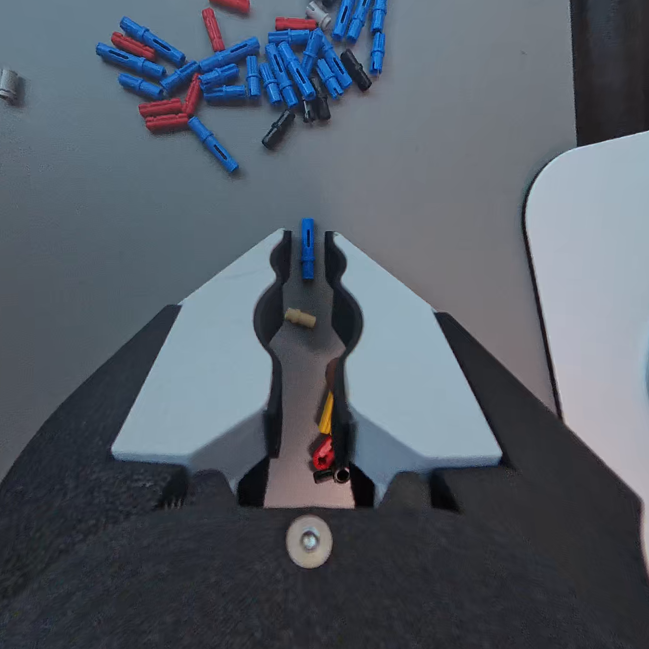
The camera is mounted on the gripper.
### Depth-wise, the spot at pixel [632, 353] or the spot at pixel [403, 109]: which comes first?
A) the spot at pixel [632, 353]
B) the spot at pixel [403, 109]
B) the spot at pixel [403, 109]

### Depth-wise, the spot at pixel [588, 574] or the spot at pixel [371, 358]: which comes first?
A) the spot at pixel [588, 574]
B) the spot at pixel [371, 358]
A) the spot at pixel [588, 574]

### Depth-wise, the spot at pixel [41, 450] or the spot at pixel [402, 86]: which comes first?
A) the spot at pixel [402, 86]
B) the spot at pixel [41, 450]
B) the spot at pixel [41, 450]

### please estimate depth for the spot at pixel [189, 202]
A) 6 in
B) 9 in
A) 6 in

